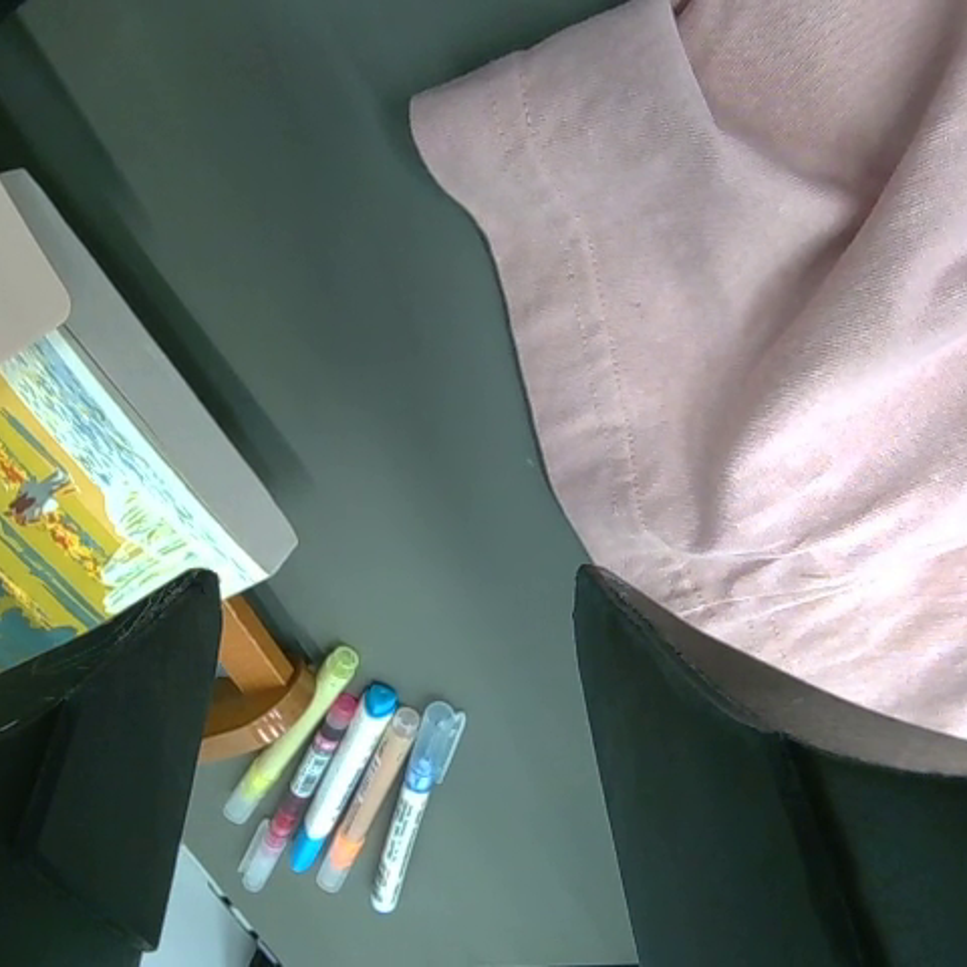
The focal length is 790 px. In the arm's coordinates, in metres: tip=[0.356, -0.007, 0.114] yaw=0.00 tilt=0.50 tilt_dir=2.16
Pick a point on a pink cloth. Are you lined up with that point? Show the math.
Pink cloth: at (748, 206)
Where the gripper would land: (494, 407)
Error right in the picture ≈ 0.057 m
Error up in the picture ≈ 0.061 m
Picture right, in the arm's axes = (cos(yaw), sin(yaw)) = (cos(0.00), sin(0.00)) = (1.000, 0.000)
Picture up, in the arm's axes = (-sin(yaw), cos(yaw)) = (0.000, 1.000)
Move = error right * picture right + error up * picture up = 0.057 * (1.000, 0.000) + 0.061 * (0.000, 1.000) = (0.057, 0.061) m
Target = tip + move = (0.356, -0.007) + (0.057, 0.061) = (0.413, 0.054) m
Length of the move = sqrt(0.057^2 + 0.061^2) = 0.083 m
Lined up (within 0.02 m)? 0.083 >= 0.02, so no
